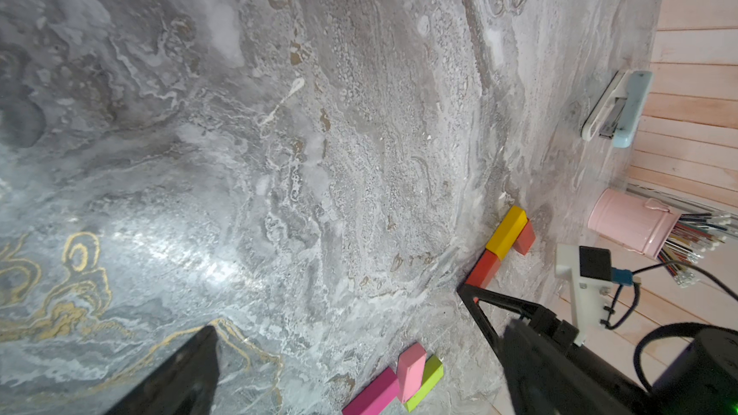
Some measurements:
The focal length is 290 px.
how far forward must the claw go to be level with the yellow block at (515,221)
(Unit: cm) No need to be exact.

~21 cm

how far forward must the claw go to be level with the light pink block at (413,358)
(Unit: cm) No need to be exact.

~12 cm

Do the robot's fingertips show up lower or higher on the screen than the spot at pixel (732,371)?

higher

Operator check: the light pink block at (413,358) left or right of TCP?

right

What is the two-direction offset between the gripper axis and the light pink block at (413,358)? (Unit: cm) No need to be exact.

5 cm to the right, 21 cm down

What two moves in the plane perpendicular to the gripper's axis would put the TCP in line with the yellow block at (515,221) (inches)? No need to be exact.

7 in to the right, 4 in down

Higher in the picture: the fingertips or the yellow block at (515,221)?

the yellow block at (515,221)

